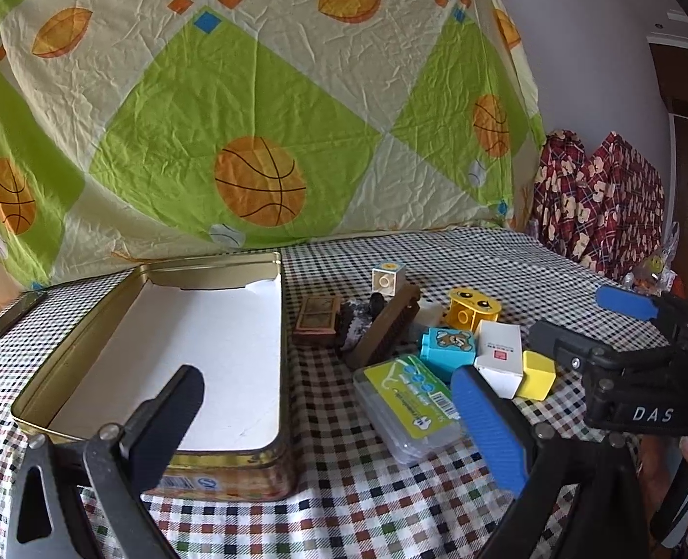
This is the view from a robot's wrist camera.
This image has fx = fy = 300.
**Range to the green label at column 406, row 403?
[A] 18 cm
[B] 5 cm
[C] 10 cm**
[A] 18 cm

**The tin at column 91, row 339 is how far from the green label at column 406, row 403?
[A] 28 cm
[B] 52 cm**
[A] 28 cm

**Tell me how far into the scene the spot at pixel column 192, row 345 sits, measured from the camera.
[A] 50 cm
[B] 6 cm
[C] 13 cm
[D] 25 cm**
[D] 25 cm

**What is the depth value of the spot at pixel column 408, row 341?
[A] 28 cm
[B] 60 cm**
[A] 28 cm

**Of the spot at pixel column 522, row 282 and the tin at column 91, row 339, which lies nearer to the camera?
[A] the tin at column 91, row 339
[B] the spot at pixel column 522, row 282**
[A] the tin at column 91, row 339

